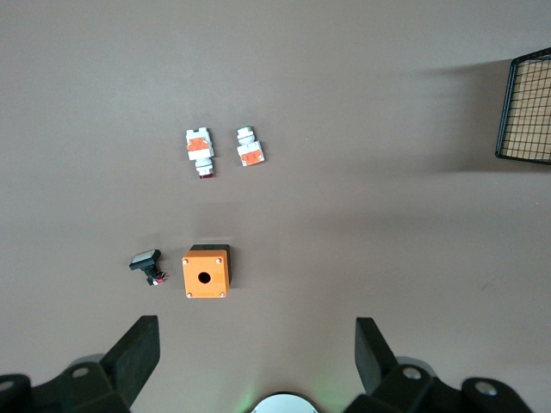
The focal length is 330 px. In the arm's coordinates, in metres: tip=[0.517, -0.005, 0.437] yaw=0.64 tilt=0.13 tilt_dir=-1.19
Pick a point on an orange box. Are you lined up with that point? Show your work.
Orange box: pixel (205, 264)
Going straight down, the gripper lands at: (280, 193)
Error right in the picture ≈ -0.129 m
Error up in the picture ≈ -0.112 m
Picture right, in the arm's axes = (cos(yaw), sin(yaw)) = (cos(0.64), sin(0.64)) = (0.802, 0.597)
Picture up, in the arm's axes = (-sin(yaw), cos(yaw)) = (-0.597, 0.802)
Move = error right · picture right + error up · picture up = -0.129 · (0.802, 0.597) + (-0.112) · (-0.597, 0.802) = (-0.037, -0.167) m
Goal = tip + move = (0.517, -0.005) + (-0.037, -0.167) = (0.480, -0.172) m
Distance to move = √((-0.037)² + (-0.167)²) = 0.171 m
Lined up (within 0.02 m)? 0.171 ≥ 0.02, so no
